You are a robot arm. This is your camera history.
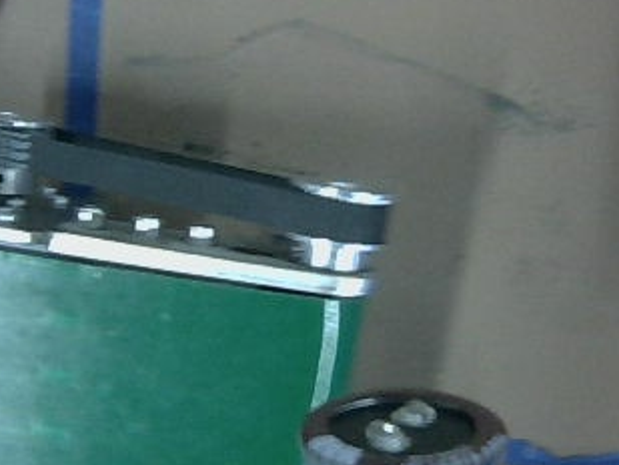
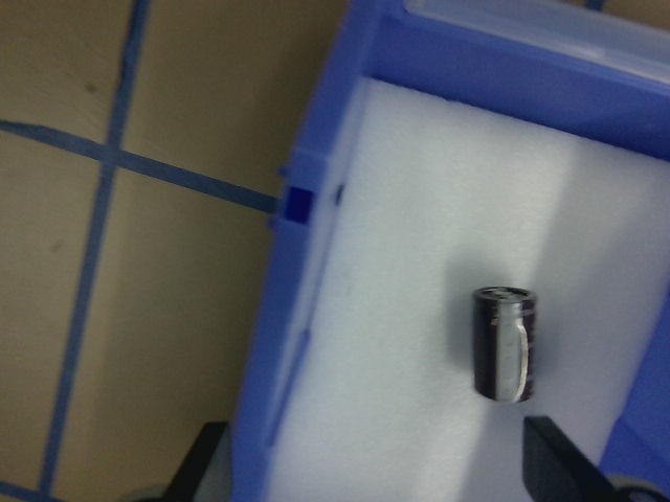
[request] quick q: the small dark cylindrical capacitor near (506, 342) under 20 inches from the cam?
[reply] yes
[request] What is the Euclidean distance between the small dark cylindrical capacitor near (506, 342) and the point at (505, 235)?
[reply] The distance is about 2.3 inches.
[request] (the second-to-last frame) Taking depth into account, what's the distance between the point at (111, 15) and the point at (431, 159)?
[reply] Estimated: 4.2 inches.
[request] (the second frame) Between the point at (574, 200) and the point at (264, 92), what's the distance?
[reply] About 7.0 inches.
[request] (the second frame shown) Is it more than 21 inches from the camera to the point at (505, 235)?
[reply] no
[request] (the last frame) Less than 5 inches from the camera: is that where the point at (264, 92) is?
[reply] no
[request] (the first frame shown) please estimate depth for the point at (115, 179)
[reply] Its depth is about 9.4 inches.
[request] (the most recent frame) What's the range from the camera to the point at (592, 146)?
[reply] Close to 10.3 inches.
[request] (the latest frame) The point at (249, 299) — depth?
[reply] 11.0 inches, roughly.
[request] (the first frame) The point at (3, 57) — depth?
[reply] Somewhere near 11.1 inches.
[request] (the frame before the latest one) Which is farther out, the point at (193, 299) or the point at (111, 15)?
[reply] The point at (111, 15) is more distant.
